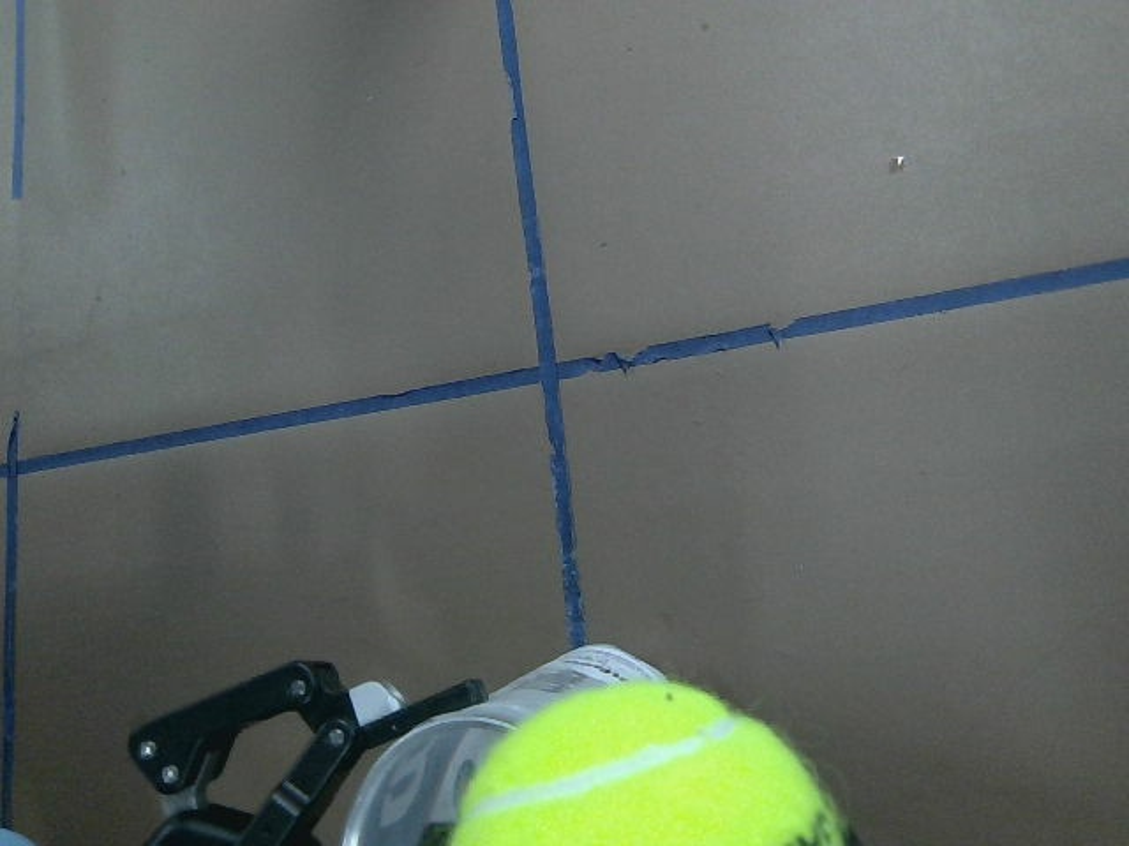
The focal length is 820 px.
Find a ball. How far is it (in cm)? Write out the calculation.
Position in the image: (632, 762)
Opposite edges: (484, 764), (803, 764)
Apparent span = 803 - 484 = 319 px
Real span ≈ 4.6 cm
Depth = focal length · real span / apparent span = 820 · 4.6 / 319 = 11.8 cm
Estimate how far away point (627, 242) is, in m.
0.469
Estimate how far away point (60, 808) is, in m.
0.522
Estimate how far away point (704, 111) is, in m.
0.467
